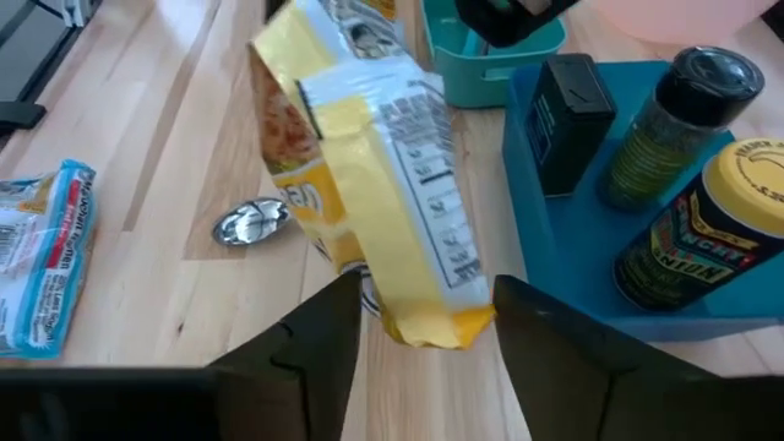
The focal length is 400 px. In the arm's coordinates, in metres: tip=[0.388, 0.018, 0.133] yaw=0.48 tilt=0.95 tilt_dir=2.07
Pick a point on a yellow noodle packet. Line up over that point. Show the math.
Yellow noodle packet: at (355, 130)
Where the gripper would land: (431, 291)
Gap right in the picture ≈ -0.018 m
Gap up in the picture ≈ 0.022 m
Picture right, in the arm's axes = (cos(yaw), sin(yaw)) = (cos(0.48), sin(0.48)) = (0.887, 0.462)
Picture up, in the arm's axes = (-sin(yaw), cos(yaw)) = (-0.462, 0.887)
Move = gap right · picture right + gap up · picture up = -0.018 · (0.887, 0.462) + 0.022 · (-0.462, 0.887) = (-0.026, 0.011) m
New position = tip + move = (0.388, 0.018) + (-0.026, 0.011) = (0.362, 0.029) m
Distance to move = √((-0.026)² + 0.011²) = 0.028 m
Already lined up (within 0.02 m)? 0.028 ≥ 0.02, so no
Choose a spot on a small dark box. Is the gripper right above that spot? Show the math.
Small dark box: at (570, 116)
Where the gripper would land: (431, 291)
Gap right in the picture ≈ 0.092 m
Gap up in the picture ≈ 0.137 m
Picture right, in the arm's axes = (cos(yaw), sin(yaw)) = (cos(0.48), sin(0.48)) = (0.887, 0.462)
Picture up, in the arm's axes = (-sin(yaw), cos(yaw)) = (-0.462, 0.887)
Move = gap right · picture right + gap up · picture up = 0.092 · (0.887, 0.462) + 0.137 · (-0.462, 0.887) = (0.018, 0.164) m
New position = tip + move = (0.388, 0.018) + (0.018, 0.164) = (0.406, 0.182) m
Distance to move = √(0.018² + 0.164²) = 0.165 m
Lined up (within 0.02 m)? 0.165 ≥ 0.02, so no
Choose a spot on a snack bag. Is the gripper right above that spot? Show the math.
Snack bag: at (47, 206)
Where the gripper would land: (431, 291)
Gap right in the picture ≈ -0.244 m
Gap up in the picture ≈ 0.110 m
Picture right, in the arm's axes = (cos(yaw), sin(yaw)) = (cos(0.48), sin(0.48)) = (0.887, 0.462)
Picture up, in the arm's axes = (-sin(yaw), cos(yaw)) = (-0.462, 0.887)
Move = gap right · picture right + gap up · picture up = -0.244 · (0.887, 0.462) + 0.110 · (-0.462, 0.887) = (-0.267, -0.015) m
New position = tip + move = (0.388, 0.018) + (-0.267, -0.015) = (0.121, 0.003) m
Distance to move = √((-0.267)² + (-0.015)²) = 0.267 m
Lined up (within 0.02 m)? 0.267 ≥ 0.02, so no
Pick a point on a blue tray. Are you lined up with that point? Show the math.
Blue tray: at (576, 233)
Where the gripper would land: (431, 291)
Gap right in the picture ≈ 0.115 m
Gap up in the picture ≈ 0.107 m
Picture right, in the arm's axes = (cos(yaw), sin(yaw)) = (cos(0.48), sin(0.48)) = (0.887, 0.462)
Picture up, in the arm's axes = (-sin(yaw), cos(yaw)) = (-0.462, 0.887)
Move = gap right · picture right + gap up · picture up = 0.115 · (0.887, 0.462) + 0.107 · (-0.462, 0.887) = (0.053, 0.148) m
New position = tip + move = (0.388, 0.018) + (0.053, 0.148) = (0.441, 0.166) m
Distance to move = √(0.053² + 0.148²) = 0.157 m
Lined up (within 0.02 m)? 0.157 ≥ 0.02, so no
